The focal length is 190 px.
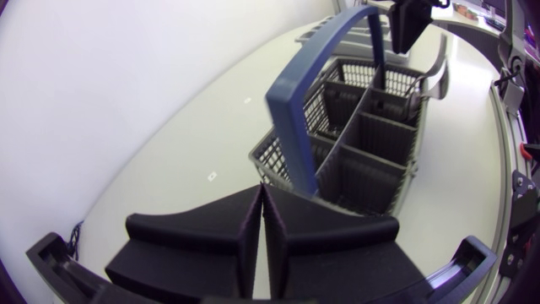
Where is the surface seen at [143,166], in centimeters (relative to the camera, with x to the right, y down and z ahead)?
(-35.2, 8.6, 48.8)

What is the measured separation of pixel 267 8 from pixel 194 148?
74.1 centimetres

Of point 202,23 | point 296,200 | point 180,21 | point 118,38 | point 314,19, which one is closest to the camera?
point 296,200

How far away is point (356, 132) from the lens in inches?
8.05

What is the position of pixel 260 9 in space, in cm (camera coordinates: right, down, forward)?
(-0.9, -58.8, 73.9)

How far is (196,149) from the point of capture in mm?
441

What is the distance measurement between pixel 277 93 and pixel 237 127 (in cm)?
35.0

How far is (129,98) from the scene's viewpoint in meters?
0.512

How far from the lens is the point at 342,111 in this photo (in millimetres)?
262

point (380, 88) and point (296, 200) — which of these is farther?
point (380, 88)

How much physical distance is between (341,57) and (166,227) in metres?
0.309

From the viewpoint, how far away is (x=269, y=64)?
0.616 m

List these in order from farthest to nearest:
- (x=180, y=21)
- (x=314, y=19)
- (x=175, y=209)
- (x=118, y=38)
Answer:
(x=314, y=19) → (x=180, y=21) → (x=118, y=38) → (x=175, y=209)

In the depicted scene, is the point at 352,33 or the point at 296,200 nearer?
the point at 296,200

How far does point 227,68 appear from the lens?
74.0cm

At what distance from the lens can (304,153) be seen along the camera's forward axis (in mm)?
118

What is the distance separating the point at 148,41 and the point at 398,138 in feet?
2.277

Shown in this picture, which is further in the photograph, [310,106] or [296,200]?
[310,106]

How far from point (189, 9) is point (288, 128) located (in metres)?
0.689

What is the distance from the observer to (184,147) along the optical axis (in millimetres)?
469

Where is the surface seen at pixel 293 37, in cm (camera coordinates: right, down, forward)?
(13.4, -43.3, 74.1)

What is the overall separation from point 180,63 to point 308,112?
0.546m

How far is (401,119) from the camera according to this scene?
19.9cm
